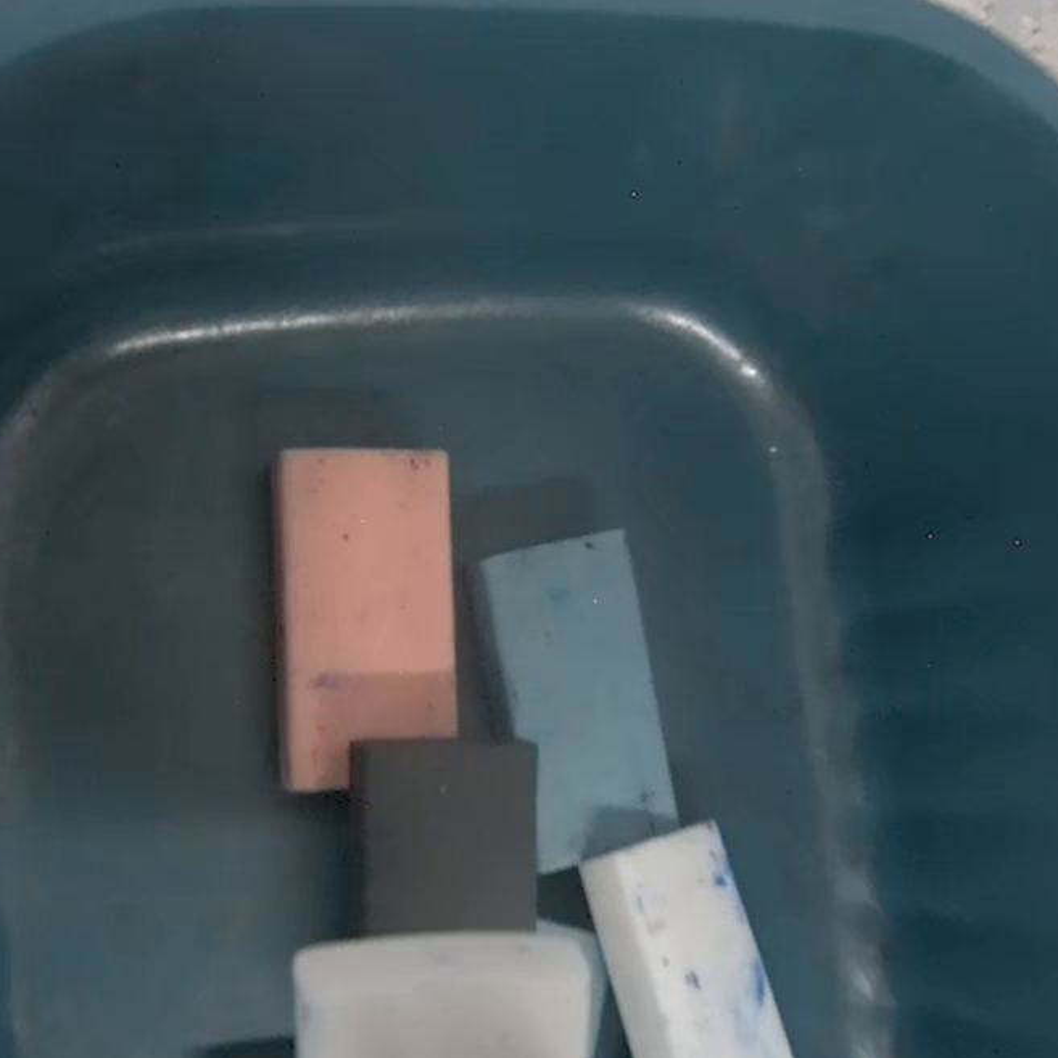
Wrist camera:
the light blue eraser at pixel (566, 628) - width	2.3cm
object length the light blue eraser at pixel (566, 628)	4.4cm
the light blue eraser at pixel (566, 628) range from camera	16.0cm
